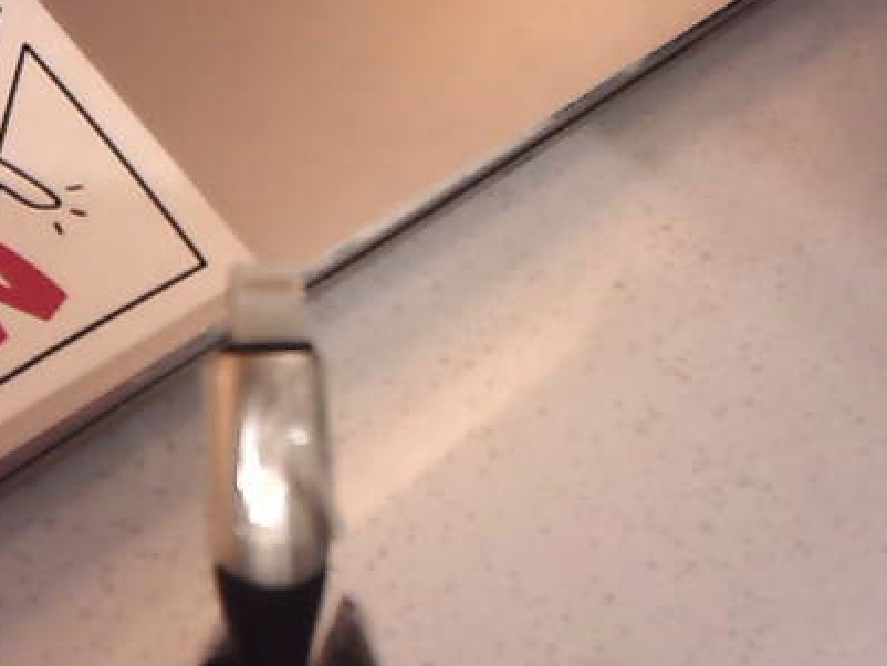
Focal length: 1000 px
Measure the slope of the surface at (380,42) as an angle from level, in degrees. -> 0
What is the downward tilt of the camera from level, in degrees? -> 59
